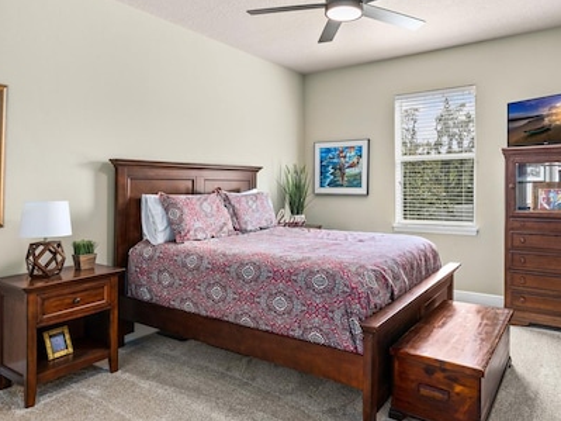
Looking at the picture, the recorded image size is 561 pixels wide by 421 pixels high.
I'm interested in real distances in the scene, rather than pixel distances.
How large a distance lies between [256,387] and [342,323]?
0.87m

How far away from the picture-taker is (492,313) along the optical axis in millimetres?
2905

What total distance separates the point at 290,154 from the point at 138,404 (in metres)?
3.62

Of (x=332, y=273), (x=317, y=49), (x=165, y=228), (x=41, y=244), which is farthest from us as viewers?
(x=317, y=49)

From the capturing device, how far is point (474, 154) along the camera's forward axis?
4.44 meters

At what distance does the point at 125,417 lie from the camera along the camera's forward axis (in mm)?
2560

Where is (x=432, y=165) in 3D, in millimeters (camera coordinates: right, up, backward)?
(1781, 529, -4799)

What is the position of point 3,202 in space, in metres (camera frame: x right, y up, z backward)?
(-1.83, 0.07, -3.02)

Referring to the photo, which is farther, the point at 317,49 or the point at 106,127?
the point at 317,49

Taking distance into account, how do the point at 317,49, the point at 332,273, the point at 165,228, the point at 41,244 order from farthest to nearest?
1. the point at 317,49
2. the point at 165,228
3. the point at 41,244
4. the point at 332,273

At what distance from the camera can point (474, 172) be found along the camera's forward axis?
4449 mm

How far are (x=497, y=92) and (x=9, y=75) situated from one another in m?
4.30

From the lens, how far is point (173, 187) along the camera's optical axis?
4018 millimetres

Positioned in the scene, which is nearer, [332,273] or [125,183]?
[332,273]

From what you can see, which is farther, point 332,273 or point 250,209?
point 250,209

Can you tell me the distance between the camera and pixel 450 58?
4501 mm

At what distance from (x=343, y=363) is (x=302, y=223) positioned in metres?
2.72

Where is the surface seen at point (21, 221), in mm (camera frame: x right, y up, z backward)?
(-1607, -60, -2837)

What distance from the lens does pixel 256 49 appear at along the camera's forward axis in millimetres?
4753

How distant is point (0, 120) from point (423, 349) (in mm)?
3033

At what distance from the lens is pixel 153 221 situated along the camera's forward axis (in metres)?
3.53

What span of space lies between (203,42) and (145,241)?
2123 mm

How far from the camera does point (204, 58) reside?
172 inches
